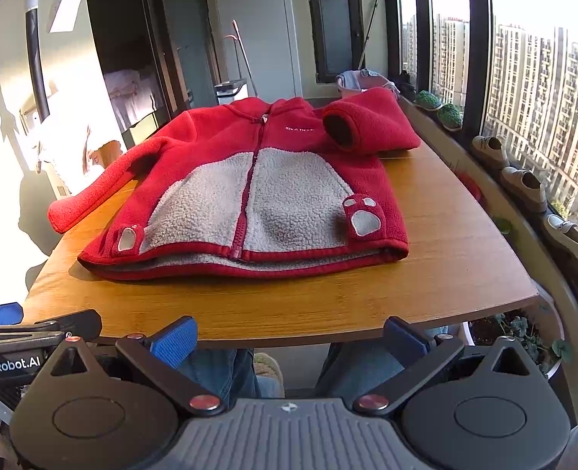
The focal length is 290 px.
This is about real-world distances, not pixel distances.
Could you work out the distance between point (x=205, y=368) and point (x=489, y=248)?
Approx. 34.8 centimeters.
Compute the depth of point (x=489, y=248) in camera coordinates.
Approx. 24.8 centimeters.
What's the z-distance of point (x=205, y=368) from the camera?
Approx. 30.0 centimeters.
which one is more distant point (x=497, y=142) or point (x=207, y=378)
Point (x=497, y=142).
